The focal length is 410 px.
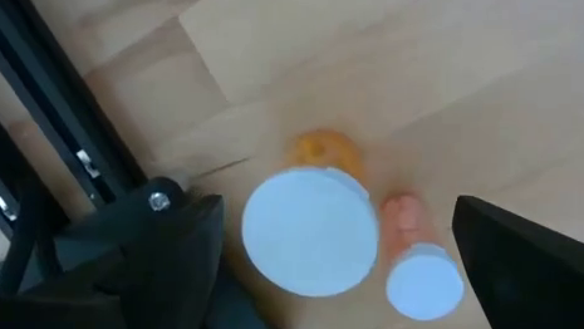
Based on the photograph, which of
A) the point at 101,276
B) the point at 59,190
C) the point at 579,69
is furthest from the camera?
the point at 59,190

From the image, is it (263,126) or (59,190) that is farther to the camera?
(59,190)

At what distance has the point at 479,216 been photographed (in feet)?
0.304

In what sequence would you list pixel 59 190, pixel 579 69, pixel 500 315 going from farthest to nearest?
1. pixel 59 190
2. pixel 579 69
3. pixel 500 315

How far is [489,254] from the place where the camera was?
89 millimetres

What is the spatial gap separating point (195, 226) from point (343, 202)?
0.053m

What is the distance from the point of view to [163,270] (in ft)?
0.253

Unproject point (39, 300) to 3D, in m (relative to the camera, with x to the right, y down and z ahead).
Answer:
(-0.029, 0.016, 0.048)

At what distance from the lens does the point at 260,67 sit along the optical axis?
0.616 feet

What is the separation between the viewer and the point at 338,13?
0.575 ft

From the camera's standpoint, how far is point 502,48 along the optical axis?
0.560ft

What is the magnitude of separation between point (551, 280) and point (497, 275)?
0.053 feet

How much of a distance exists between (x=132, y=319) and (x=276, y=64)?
14.0 centimetres

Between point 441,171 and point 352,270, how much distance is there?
83 millimetres

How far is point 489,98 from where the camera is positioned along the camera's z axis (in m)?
0.178

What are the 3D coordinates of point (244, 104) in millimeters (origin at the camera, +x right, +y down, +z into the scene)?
(-23, -29, 194)

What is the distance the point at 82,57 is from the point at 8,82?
34 millimetres

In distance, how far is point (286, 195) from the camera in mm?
132

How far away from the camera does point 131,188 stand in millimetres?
198

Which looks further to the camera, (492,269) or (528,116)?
(528,116)

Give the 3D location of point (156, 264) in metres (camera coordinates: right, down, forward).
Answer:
(-0.024, 0.018, 0.074)

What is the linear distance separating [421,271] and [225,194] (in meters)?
0.108
